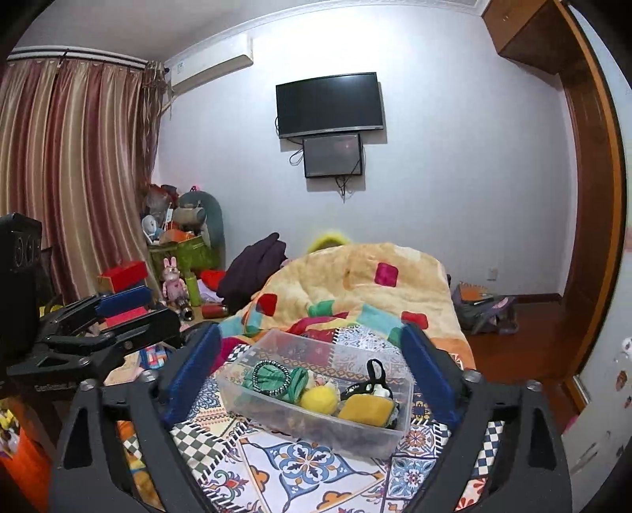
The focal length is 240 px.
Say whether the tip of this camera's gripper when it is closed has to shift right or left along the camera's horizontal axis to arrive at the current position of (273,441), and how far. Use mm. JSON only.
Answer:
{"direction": "left", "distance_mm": 49}

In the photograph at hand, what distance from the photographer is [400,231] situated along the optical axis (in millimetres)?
1617

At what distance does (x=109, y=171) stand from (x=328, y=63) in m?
1.875

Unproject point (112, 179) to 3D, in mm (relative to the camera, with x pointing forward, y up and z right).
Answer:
(1390, 660, -1566)

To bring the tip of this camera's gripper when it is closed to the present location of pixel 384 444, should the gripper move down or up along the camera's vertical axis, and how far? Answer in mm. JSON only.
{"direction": "down", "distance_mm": 178}

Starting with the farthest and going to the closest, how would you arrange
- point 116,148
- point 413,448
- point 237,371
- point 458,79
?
point 116,148 > point 458,79 > point 237,371 > point 413,448

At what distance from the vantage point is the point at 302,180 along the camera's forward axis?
1693mm

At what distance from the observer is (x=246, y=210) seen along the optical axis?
6.188 ft

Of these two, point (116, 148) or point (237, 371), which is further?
point (116, 148)

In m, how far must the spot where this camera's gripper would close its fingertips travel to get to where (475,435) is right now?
0.099

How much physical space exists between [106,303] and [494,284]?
2.125 m

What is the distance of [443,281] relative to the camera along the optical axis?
86.1 centimetres

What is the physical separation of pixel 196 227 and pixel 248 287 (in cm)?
111.4

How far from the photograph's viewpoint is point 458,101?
1181 mm

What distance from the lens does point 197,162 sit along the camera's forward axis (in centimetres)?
186.6

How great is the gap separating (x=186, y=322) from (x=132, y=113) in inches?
77.23

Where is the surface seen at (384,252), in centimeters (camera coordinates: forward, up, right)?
(93.3, 3.7, 29.8)

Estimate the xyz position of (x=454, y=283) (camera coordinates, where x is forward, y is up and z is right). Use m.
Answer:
(1.610, -0.161, 1.097)

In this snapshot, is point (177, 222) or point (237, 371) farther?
point (177, 222)

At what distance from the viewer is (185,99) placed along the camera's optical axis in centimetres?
170.6

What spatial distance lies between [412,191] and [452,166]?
354 mm

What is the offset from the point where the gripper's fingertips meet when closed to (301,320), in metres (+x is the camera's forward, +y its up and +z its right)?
(0.574, -0.135, -0.024)

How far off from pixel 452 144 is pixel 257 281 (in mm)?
1511

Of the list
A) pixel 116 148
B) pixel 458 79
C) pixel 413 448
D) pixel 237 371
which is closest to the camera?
pixel 413 448

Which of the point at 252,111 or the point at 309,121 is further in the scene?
the point at 252,111

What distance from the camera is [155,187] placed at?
1.815 metres

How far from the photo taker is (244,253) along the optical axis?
1.196 metres
